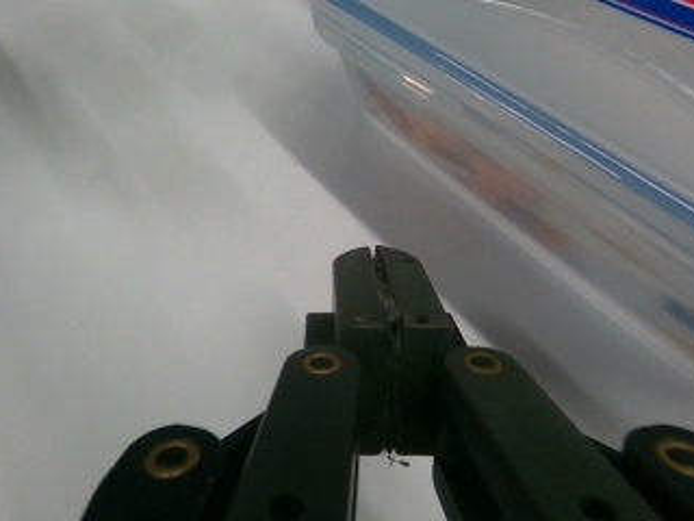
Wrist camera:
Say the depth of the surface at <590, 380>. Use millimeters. 146 millimetres.
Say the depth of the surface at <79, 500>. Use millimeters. 133 millimetres.
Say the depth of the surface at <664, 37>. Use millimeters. 205 millimetres.
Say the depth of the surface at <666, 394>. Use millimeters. 143 millimetres.
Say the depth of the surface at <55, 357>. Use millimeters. 155 millimetres.
